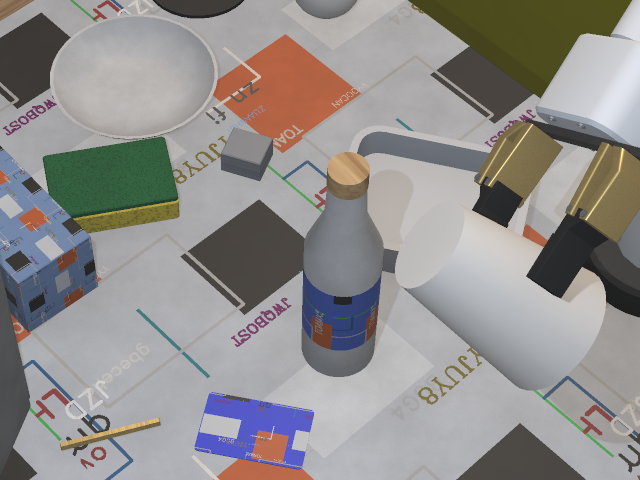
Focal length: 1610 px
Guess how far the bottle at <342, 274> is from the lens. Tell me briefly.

Maybe 1.19 meters.

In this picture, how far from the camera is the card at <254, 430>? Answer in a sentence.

The depth is 1.27 meters.

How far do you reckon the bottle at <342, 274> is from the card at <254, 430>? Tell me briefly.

Best guess: 0.16 meters.

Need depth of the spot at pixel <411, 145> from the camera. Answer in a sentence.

I'd estimate 1.42 meters.

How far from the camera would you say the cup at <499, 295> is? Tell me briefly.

Looks like 0.94 meters.

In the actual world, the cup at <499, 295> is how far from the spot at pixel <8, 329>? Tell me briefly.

Estimated: 0.41 meters.

